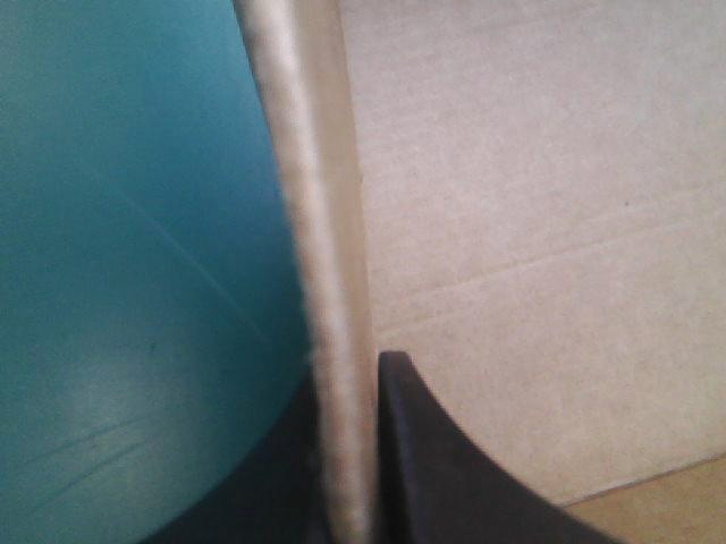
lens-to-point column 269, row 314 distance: 22.7 centimeters.
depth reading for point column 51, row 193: 22.4 centimeters.
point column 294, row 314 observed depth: 22.7 centimeters.
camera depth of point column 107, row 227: 22.4 centimeters.
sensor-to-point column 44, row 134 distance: 22.3 centimeters.
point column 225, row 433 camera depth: 22.8 centimeters.
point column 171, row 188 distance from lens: 22.4 centimeters.
